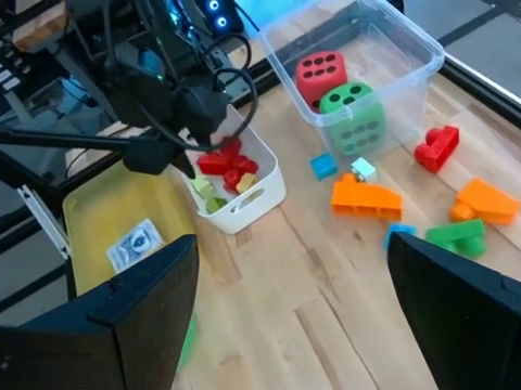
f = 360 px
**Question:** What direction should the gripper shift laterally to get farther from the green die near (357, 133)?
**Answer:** Left.

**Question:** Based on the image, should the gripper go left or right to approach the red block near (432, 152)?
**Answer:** Right.

